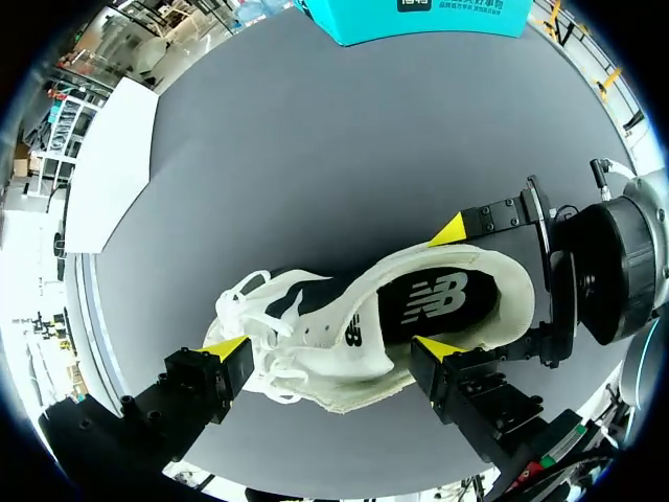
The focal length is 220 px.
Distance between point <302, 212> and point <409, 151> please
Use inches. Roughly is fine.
In the real scene, point <302, 212> and point <409, 151> are separated by 5 inches, point to point.
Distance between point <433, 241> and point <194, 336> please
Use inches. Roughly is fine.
In the real scene, point <433, 241> and point <194, 336> are separated by 13 inches, point to point.
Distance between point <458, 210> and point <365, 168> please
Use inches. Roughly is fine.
In the real scene, point <458, 210> and point <365, 168> are separated by 4 inches, point to point.
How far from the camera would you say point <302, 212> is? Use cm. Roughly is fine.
The range from the camera to point <302, 212> is 22 centimetres.
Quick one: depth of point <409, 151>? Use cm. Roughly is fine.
Point <409, 151> has a depth from the camera of 20 centimetres.
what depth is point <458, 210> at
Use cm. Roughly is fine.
From the viewpoint of this photo, point <458, 210> is 19 centimetres away.
